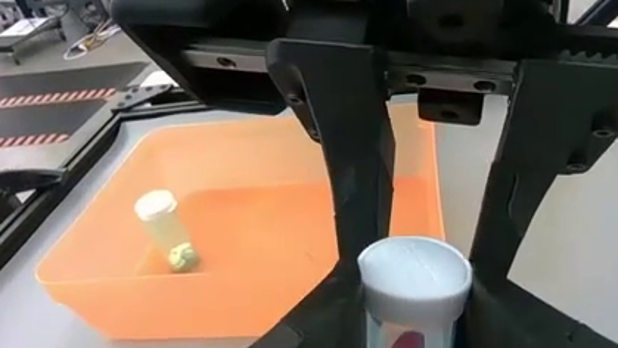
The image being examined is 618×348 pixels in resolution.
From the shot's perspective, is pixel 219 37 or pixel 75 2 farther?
pixel 75 2

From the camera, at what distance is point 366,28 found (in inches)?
4.94

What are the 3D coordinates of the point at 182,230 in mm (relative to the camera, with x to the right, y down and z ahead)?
(-94, 43, 373)

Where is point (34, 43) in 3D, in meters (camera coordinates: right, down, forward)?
(-2.053, -0.980, 3.954)

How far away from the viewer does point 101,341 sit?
1.120 ft

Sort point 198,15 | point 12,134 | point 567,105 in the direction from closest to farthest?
point 567,105
point 198,15
point 12,134

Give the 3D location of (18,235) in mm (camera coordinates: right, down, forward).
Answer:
(-255, 55, 456)

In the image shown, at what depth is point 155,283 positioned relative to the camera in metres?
0.288

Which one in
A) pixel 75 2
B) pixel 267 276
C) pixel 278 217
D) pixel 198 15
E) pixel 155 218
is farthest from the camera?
pixel 75 2

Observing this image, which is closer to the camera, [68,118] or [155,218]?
[155,218]

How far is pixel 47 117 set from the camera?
9.328 feet

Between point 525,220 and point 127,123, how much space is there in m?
0.573

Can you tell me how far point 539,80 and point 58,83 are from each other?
3.562m

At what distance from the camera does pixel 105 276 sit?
35.7 cm

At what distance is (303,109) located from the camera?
0.141m

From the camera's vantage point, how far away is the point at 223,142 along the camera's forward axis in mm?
435

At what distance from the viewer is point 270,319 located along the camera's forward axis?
30.0 centimetres

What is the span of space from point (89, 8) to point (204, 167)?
406.7cm

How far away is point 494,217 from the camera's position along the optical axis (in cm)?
11.2

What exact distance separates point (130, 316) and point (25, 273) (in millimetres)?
161

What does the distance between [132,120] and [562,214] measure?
1.636 feet

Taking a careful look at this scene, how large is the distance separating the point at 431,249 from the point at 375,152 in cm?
3.0

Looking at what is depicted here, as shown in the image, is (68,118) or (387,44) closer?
(387,44)
